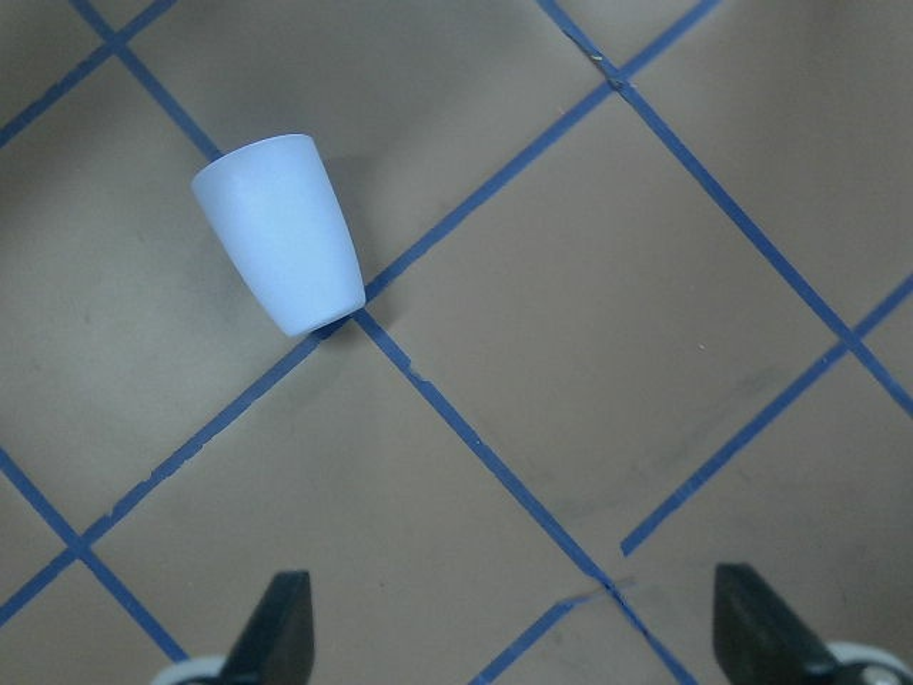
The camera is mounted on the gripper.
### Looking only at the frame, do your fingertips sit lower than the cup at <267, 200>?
yes

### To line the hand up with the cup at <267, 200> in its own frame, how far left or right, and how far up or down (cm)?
left: 12.2 cm; up: 11.6 cm

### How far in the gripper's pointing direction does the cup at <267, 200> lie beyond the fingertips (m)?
0.226 m

